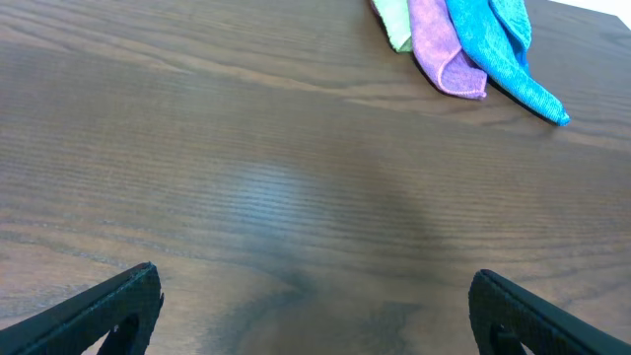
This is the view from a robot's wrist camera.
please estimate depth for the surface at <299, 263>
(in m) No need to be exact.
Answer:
I'd say 0.21 meters.
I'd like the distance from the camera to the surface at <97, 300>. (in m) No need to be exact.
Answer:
0.07 meters, roughly.
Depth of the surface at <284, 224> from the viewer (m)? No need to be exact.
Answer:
About 0.22 meters from the camera.
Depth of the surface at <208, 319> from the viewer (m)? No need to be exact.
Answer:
Depth: 0.18 meters.
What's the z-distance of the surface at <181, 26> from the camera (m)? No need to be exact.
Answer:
I'd say 0.32 meters.
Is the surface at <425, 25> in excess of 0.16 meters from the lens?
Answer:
Yes
